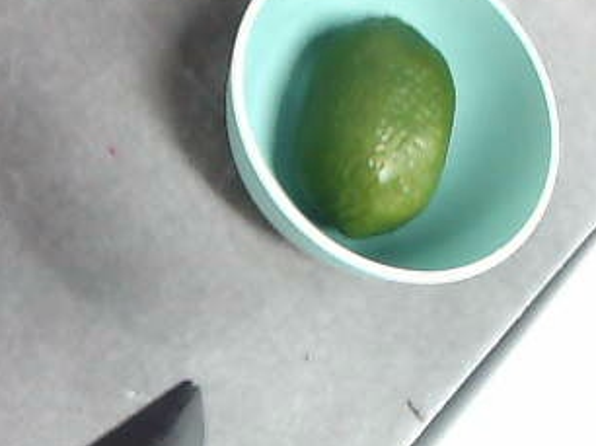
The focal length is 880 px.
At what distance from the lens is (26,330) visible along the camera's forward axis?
28.6 cm

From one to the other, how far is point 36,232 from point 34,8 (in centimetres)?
7.7

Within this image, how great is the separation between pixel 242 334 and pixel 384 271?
0.068 meters

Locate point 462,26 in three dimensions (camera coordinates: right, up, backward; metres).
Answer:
(0.061, 0.074, -0.324)

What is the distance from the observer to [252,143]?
262 mm

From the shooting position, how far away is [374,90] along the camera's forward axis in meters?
0.294

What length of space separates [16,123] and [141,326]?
0.077 meters

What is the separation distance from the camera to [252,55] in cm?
28.7

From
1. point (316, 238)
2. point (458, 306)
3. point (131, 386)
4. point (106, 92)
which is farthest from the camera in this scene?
point (458, 306)

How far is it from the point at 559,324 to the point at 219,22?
0.595 ft

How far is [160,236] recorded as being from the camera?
307 mm

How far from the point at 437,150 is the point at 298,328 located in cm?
8.0

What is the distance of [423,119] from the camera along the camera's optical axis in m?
0.295

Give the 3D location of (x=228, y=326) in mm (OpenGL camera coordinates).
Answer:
(-23, -35, -308)

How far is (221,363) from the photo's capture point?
11.95 inches

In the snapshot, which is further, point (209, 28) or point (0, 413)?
point (209, 28)

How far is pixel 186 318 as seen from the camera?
303 millimetres

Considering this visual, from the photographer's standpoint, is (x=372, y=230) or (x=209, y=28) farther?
(x=209, y=28)

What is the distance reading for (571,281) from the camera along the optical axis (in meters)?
0.364

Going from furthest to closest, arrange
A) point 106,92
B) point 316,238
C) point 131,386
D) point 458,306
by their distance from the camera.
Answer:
point 458,306 → point 106,92 → point 131,386 → point 316,238

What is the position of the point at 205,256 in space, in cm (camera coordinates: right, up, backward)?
(-3.1, -1.1, -31.1)

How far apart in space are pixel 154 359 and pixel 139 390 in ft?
0.035

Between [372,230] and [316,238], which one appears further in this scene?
[372,230]
